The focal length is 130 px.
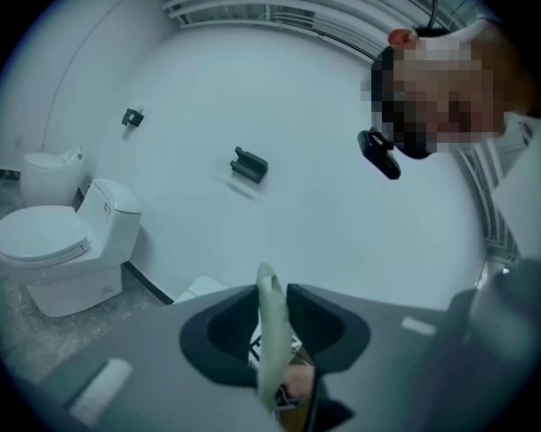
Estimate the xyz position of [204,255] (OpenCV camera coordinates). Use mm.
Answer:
(-363, 220, 675)

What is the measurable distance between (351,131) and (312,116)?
247 millimetres

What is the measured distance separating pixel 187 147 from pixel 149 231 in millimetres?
582

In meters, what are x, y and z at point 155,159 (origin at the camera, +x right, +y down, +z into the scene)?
(-0.749, -0.375, 0.675)

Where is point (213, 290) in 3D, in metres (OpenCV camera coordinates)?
(-0.248, 0.324, 0.509)

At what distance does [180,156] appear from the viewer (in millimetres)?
671

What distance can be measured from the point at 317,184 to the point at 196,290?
73.8cm

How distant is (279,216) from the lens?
0.67 m

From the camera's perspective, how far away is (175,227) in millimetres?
677

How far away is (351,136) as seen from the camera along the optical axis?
646 millimetres

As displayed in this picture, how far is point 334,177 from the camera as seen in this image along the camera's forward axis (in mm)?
654

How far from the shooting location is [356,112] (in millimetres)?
642

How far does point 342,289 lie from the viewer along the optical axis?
660 mm

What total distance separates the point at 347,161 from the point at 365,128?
0.980ft

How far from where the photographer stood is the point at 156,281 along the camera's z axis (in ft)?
2.25

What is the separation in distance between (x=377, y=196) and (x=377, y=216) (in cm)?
11.8

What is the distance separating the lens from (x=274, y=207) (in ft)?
2.18

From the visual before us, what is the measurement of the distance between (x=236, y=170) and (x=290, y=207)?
1.087 feet
